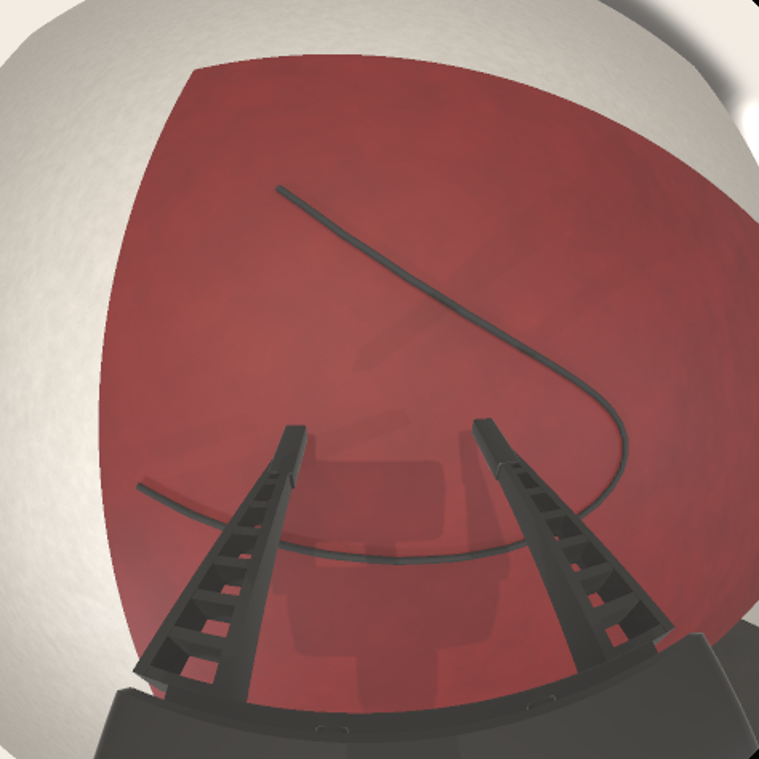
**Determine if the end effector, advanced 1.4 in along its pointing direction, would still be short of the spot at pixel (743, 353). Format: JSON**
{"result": true}

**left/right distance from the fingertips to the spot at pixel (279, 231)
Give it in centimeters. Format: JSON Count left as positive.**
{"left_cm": 6.5}

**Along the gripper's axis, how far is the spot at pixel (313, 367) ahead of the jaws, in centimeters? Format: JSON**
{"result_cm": 4.0}

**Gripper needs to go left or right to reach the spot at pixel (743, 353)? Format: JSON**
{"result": "right"}

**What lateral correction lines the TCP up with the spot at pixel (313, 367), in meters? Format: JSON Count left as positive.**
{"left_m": 0.041}

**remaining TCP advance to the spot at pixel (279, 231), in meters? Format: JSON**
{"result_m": 0.078}

